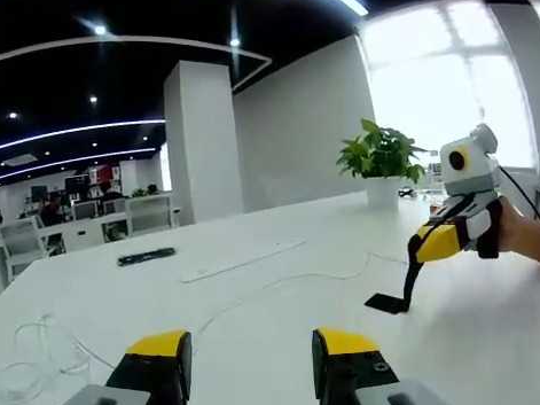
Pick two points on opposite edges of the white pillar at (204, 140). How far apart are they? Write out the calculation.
True span ≈ 83.0 cm
Edge pixels: (168, 144), (236, 137)
Span in the image = √((236 - 168)² + (144 - 137)²) = 68 px
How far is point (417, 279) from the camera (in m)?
0.277
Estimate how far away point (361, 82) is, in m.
2.017
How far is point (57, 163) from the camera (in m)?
4.146
